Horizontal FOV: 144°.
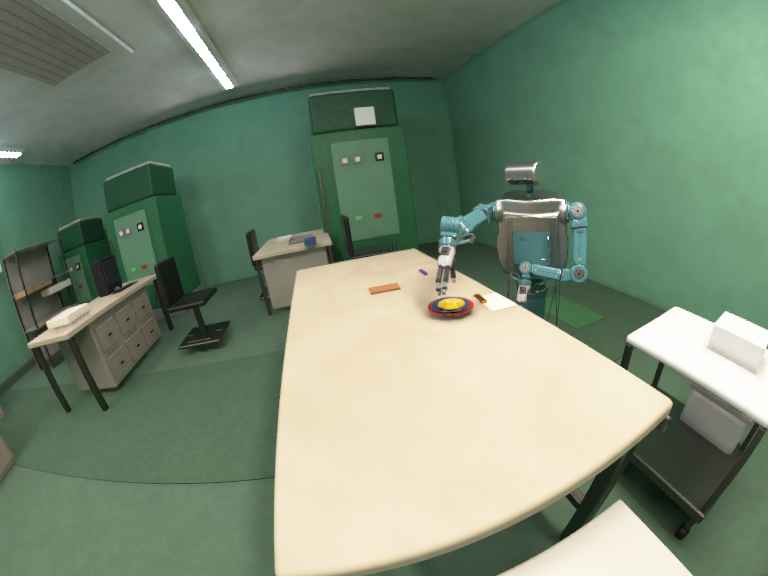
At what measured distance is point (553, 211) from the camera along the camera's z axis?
1.299 m

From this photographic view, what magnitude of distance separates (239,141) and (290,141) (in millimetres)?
961

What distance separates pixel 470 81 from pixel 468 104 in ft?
1.453

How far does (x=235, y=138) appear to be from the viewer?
15.244 feet

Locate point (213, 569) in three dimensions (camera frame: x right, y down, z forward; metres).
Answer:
(-0.700, 1.156, 0.728)

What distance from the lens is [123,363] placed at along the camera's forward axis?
2139 mm

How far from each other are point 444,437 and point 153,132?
6644mm

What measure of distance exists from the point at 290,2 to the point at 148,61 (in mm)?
1833

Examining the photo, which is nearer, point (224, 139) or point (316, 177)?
point (316, 177)

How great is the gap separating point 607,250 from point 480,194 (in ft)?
9.325

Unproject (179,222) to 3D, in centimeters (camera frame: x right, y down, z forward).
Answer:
(-329.9, -105.7, 409.1)

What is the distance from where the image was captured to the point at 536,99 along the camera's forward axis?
3.091 metres

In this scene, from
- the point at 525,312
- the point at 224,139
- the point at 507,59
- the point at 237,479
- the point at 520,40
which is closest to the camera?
the point at 525,312

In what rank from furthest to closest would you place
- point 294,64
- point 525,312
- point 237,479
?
point 294,64 > point 237,479 > point 525,312

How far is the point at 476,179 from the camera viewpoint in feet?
16.914

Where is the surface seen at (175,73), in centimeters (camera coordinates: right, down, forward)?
(-277.1, -285.1, 267.4)

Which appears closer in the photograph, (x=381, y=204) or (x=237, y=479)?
(x=237, y=479)

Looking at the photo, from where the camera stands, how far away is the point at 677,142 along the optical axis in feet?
5.011

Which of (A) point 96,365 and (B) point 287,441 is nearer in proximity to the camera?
(B) point 287,441

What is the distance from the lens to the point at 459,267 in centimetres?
421.1

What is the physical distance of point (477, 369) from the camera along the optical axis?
2.430 ft

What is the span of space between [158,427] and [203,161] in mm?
4813

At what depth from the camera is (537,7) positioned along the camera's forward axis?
2.195 meters
